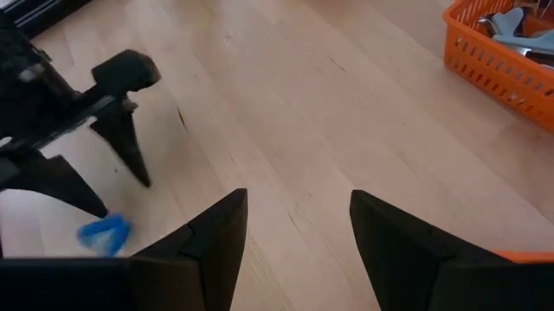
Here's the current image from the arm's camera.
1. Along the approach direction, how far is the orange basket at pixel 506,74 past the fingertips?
The orange basket at pixel 506,74: 12.3 cm.
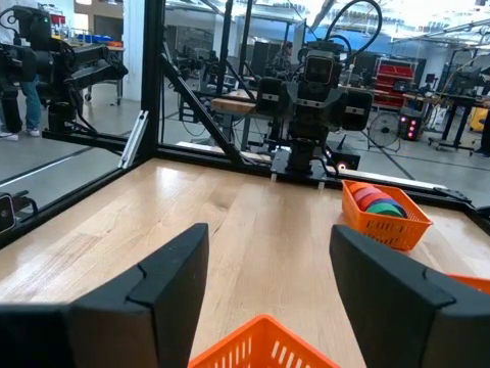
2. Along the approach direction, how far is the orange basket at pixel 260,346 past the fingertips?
The orange basket at pixel 260,346: 10.0 cm.
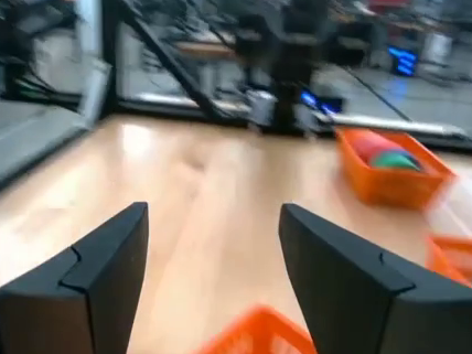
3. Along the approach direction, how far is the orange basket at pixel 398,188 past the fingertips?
The orange basket at pixel 398,188: 30.5 cm.
